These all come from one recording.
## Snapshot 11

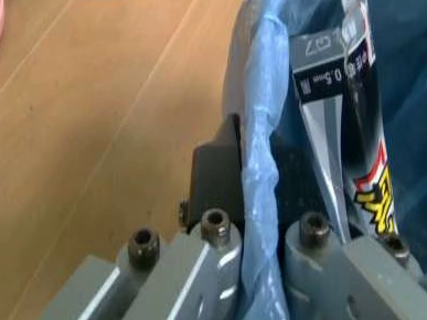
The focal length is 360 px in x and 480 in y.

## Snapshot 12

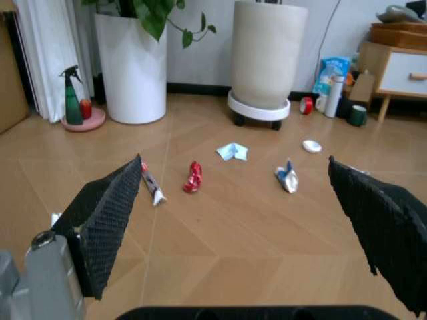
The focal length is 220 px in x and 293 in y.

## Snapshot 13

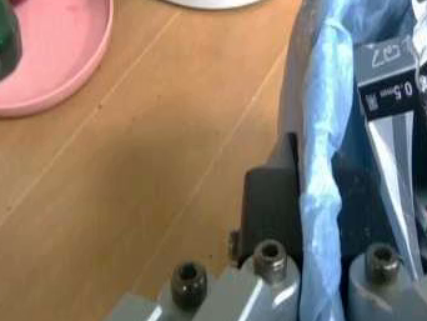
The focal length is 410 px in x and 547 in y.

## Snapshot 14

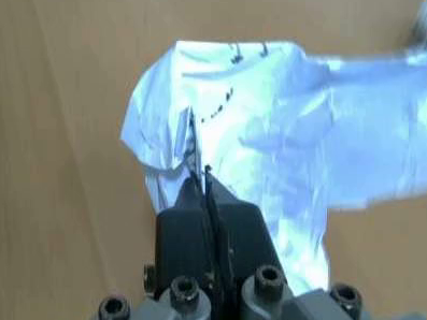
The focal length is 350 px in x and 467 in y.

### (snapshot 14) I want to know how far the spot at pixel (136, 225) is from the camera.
~315 millimetres.

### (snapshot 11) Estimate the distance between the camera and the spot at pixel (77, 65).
~468 millimetres.

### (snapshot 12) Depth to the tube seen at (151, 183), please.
~806 millimetres.

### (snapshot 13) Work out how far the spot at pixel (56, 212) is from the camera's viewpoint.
~461 millimetres.

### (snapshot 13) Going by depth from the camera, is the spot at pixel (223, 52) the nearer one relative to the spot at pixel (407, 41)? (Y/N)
N.

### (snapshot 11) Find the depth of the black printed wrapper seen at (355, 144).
~161 millimetres.

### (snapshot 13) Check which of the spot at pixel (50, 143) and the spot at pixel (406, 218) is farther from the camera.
The spot at pixel (50, 143).

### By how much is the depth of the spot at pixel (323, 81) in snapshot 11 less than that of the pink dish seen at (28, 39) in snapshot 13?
373 millimetres.

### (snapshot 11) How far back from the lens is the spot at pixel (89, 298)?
~79 millimetres.

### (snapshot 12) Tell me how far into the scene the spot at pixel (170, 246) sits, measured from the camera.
~647 millimetres.

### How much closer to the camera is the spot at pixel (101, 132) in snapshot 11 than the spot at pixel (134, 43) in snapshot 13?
100 millimetres.

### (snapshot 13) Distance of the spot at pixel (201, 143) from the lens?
~503 millimetres.

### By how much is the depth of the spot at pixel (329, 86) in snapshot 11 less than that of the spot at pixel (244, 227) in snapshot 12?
567 millimetres.

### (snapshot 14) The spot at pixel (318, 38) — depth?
~419 millimetres.

